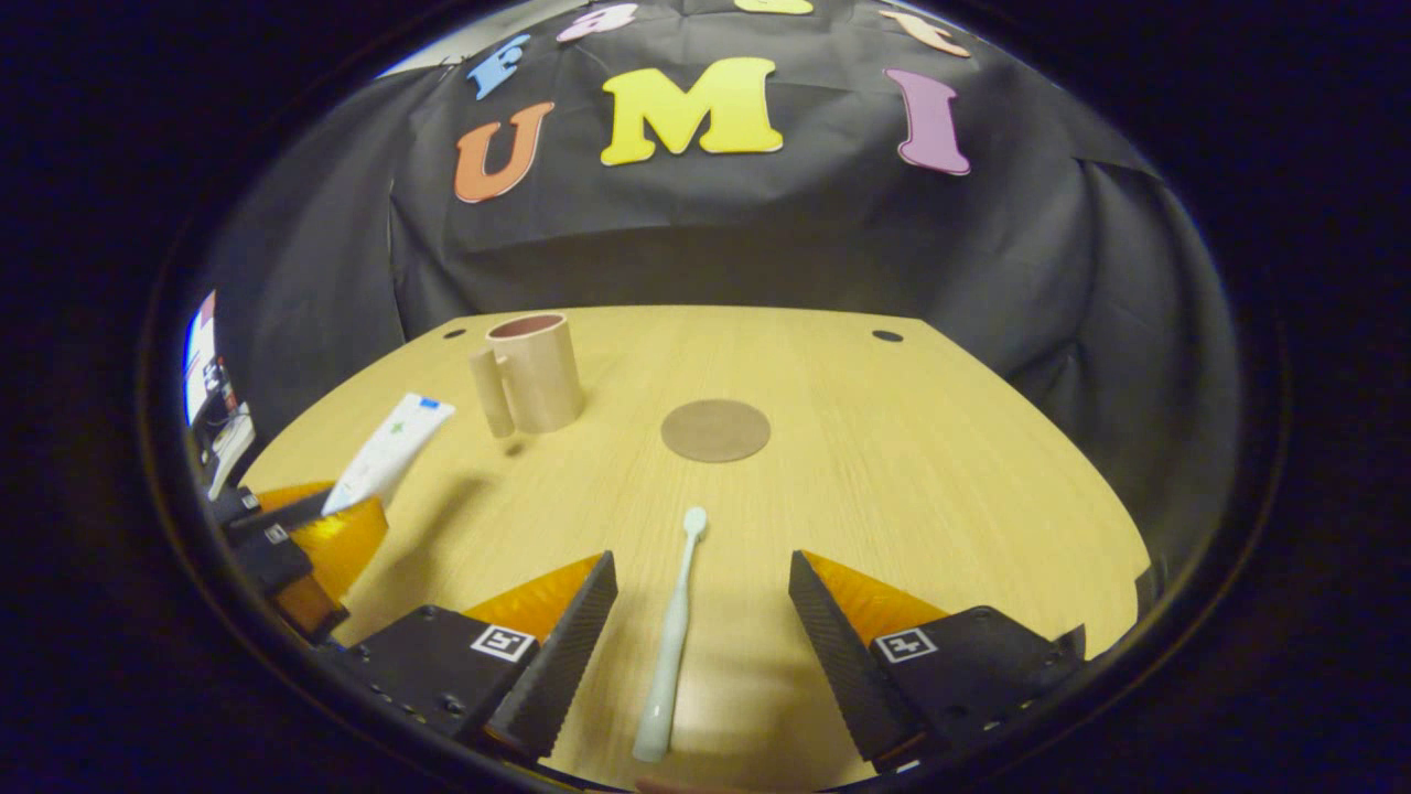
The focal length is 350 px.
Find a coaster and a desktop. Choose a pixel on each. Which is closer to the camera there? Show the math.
Coaster: pixel (715, 429), depth: about 31.4 cm
Desktop: pixel (937, 462), depth: about 25.9 cm
Comparison: 25.9 < 31.4
Closer to the camera: desktop
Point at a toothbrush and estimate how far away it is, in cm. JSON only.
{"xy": [674, 633], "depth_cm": 14.4}
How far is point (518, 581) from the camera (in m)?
0.171
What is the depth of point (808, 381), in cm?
39.5
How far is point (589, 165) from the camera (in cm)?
54.5
